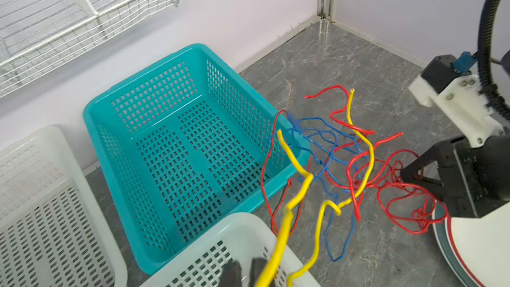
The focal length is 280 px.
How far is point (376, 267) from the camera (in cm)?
38.2
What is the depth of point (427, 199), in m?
0.422
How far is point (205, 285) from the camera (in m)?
0.357
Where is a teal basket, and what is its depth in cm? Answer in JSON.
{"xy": [180, 127], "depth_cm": 59.2}
